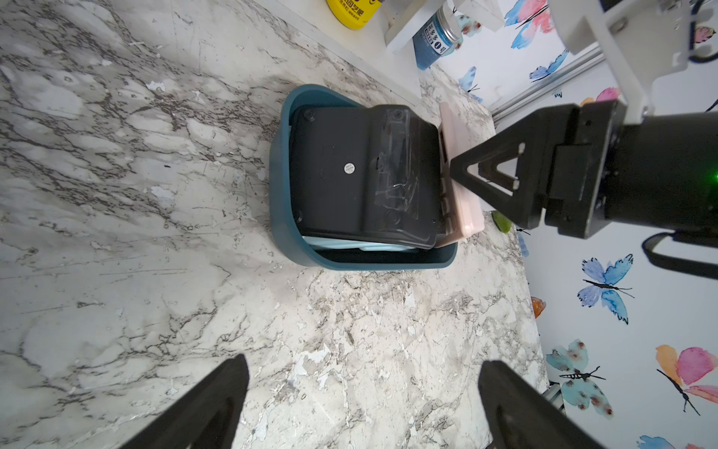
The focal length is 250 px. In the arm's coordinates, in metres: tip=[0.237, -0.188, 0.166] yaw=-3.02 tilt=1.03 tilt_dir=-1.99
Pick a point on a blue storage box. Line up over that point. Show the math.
Blue storage box: pixel (315, 95)
Where the gripper would land: (238, 349)
Error right in the picture ≈ 0.015 m
Error up in the picture ≈ 0.206 m
Picture right, in the arm's axes = (cos(yaw), sin(yaw)) = (cos(-3.02), sin(-3.02)) = (-0.993, -0.121)
Picture up, in the arm's axes = (-sin(yaw), cos(yaw)) = (0.121, -0.993)
Move = error right * picture right + error up * picture up = 0.015 * (-0.993, -0.121) + 0.206 * (0.121, -0.993) = (0.010, -0.206) m
New position = tip + move = (0.237, -0.188) + (0.010, -0.206) = (0.247, -0.394) m
Length of the move = sqrt(0.010^2 + (-0.206)^2) = 0.206 m
Lined up before the move (within 0.02 m)? 0.206 >= 0.02, so no
